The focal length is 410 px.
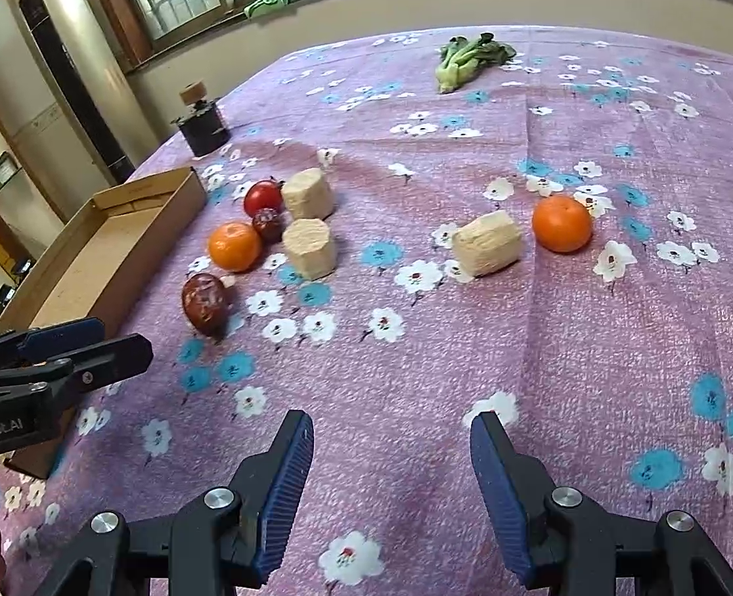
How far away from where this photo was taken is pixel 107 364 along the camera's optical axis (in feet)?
0.480

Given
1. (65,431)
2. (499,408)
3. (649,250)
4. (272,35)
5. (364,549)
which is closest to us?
(364,549)

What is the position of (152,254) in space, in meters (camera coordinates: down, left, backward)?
(-0.038, 0.182, -0.309)

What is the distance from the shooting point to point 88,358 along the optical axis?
144mm

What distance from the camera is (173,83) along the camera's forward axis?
5.501ft

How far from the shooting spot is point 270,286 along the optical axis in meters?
0.257

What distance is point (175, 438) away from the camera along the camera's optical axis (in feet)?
0.651

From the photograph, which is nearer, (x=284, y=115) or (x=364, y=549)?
(x=364, y=549)

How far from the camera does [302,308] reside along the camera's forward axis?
0.773 ft

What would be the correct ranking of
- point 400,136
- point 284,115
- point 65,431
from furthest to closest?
point 284,115 > point 400,136 > point 65,431

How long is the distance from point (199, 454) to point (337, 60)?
62.9 cm

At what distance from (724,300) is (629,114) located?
22.4 cm

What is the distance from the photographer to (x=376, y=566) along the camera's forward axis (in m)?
0.132

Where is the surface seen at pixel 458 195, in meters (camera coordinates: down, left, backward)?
(-0.069, -0.060, -0.259)

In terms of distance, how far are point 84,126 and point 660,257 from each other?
2.190 metres

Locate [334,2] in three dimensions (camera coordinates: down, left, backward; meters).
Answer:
(-1.053, 0.129, -1.157)

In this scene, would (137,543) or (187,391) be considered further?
(187,391)

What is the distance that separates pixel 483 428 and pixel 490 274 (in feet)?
0.408

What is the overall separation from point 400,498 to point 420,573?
3.3 cm

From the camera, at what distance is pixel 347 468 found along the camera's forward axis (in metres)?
0.164

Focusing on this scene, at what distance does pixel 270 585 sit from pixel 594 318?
0.192 metres

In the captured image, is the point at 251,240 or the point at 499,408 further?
the point at 251,240

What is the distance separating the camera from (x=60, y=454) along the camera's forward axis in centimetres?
21.3
